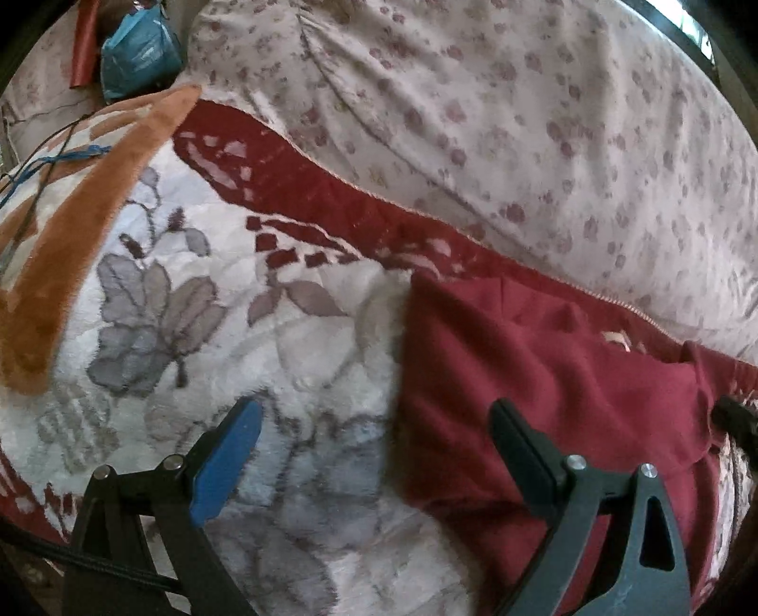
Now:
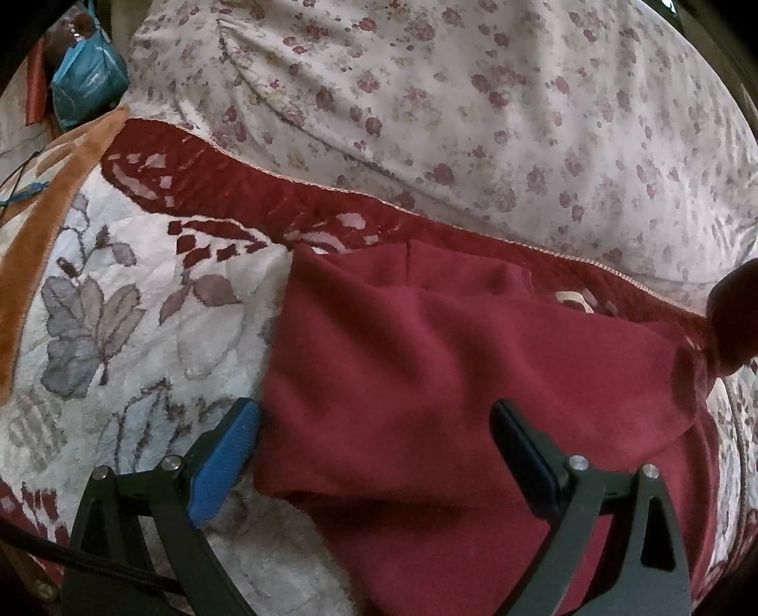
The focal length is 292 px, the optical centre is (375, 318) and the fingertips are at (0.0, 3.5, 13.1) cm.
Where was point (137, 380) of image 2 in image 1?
[229, 386]
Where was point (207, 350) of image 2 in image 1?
[320, 361]
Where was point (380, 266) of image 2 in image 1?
[483, 297]
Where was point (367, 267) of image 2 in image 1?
[474, 297]
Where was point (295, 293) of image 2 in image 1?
[427, 317]
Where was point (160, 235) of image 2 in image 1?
[239, 228]
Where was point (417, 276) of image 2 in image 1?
[508, 310]
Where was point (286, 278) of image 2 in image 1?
[403, 298]
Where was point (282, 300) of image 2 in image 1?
[403, 320]
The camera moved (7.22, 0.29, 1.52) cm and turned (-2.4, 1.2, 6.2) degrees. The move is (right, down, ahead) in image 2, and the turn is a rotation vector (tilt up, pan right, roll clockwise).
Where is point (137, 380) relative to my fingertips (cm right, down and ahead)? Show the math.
Same point in image 1: (229, 386)
Lens distortion: too large to triangulate
Depth ≈ 14.4 cm
Right of the camera ≈ -16.0 cm
Down from the camera ≈ 4.2 cm
Offset = (right, down, depth) - fingertips = (-16.0, 4.2, 14.4) - (0.0, 3.5, 13.1) = (-16.0, 0.7, 1.3) cm
Between the fingers? no
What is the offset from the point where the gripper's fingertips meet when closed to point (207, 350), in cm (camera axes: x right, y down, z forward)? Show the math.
Same point in image 1: (320, 361)
Lens distortion: too large to triangulate
Depth ≈ 16.4 cm
Right of the camera ≈ -10.7 cm
Down from the camera ≈ 2.1 cm
Offset = (right, down, depth) - fingertips = (-10.7, 2.1, 16.4) - (0.0, 3.5, 13.1) = (-10.7, -1.4, 3.3) cm
Between the fingers? no
